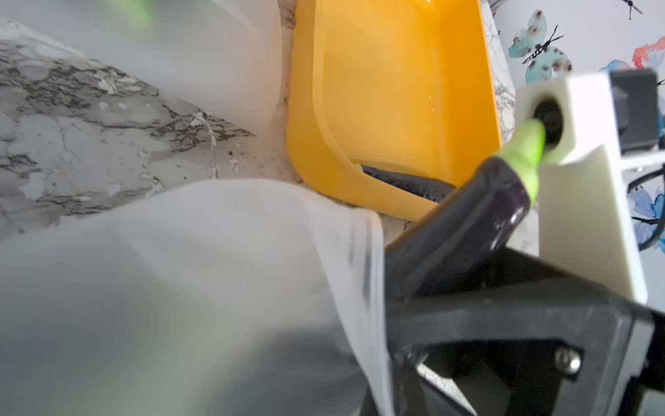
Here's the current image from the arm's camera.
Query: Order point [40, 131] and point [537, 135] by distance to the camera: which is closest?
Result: point [537, 135]
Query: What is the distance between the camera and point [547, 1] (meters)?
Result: 0.628
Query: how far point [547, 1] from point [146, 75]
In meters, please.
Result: 0.752
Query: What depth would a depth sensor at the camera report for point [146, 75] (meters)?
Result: 0.237
